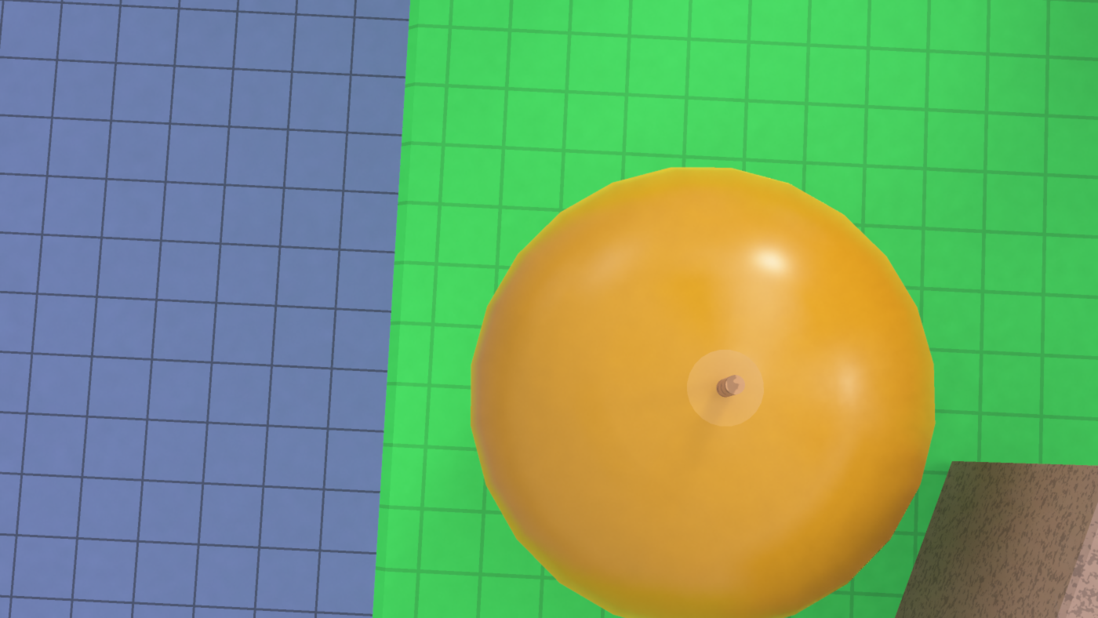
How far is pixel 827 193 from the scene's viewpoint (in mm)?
265

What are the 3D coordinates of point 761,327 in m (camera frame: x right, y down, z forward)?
(0.029, 0.003, 0.197)

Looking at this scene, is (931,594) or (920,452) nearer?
(920,452)

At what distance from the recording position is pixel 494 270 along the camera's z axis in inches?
10.38

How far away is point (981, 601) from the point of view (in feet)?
0.707

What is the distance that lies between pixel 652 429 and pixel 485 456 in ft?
0.108

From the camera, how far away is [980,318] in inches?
10.36

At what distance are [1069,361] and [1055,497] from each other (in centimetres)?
6.7

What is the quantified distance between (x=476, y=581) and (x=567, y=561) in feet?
0.171

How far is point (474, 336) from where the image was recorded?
0.263 meters

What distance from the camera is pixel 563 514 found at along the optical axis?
0.204 m

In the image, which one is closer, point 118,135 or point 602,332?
point 602,332

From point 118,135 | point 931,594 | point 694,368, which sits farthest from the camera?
point 118,135

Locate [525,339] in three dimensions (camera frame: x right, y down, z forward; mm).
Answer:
(-3, 4, 207)

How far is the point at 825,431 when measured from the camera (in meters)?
0.196

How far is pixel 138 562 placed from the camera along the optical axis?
966 mm

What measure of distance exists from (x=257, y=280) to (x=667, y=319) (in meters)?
0.817

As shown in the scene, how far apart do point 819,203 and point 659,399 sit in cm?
4.4

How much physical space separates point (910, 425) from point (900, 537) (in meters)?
0.060

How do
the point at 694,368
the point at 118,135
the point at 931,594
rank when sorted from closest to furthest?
the point at 694,368, the point at 931,594, the point at 118,135

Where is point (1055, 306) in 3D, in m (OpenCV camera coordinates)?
(0.093, -0.001, 0.263)

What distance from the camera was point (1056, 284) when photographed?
0.264 metres
